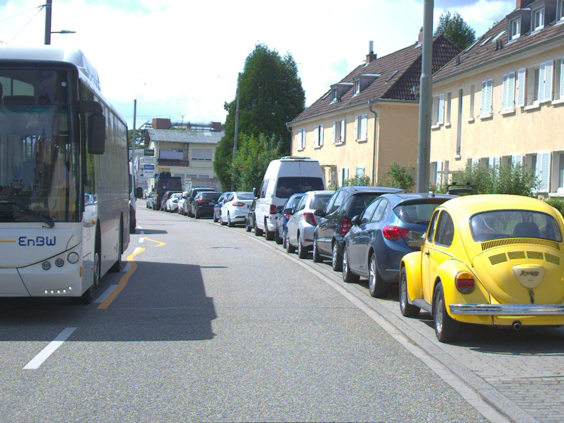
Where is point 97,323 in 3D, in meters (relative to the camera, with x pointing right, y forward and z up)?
(-2.12, 13.93, -1.28)

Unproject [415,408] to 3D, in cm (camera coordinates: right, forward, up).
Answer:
(96, 869, -141)

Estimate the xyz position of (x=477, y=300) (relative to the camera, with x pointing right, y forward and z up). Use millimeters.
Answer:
(1874, 11573, -847)

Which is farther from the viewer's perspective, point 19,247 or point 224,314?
point 224,314

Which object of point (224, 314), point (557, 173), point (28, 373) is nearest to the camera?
point (28, 373)

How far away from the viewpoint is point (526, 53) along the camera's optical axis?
41.0m

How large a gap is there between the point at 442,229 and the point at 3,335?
4.94 m

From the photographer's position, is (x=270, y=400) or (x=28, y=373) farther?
(x=28, y=373)

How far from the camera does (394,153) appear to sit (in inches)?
2490

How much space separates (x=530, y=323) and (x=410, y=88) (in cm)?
5316

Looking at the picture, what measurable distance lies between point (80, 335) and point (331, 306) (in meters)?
4.33

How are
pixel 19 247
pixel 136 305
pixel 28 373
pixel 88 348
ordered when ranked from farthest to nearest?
pixel 136 305 > pixel 19 247 > pixel 88 348 > pixel 28 373

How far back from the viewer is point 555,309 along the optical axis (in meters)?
11.4

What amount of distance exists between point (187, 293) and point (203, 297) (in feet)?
2.31

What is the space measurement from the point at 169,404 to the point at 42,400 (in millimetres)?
941

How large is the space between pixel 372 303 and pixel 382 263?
0.70 meters

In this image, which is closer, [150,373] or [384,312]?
[150,373]

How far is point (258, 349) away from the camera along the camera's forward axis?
463 inches

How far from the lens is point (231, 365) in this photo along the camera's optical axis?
35.6 feet

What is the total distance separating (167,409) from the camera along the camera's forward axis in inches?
329

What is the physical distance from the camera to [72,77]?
1389 centimetres

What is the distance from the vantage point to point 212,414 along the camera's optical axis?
839 cm

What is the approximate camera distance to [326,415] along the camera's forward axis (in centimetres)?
839
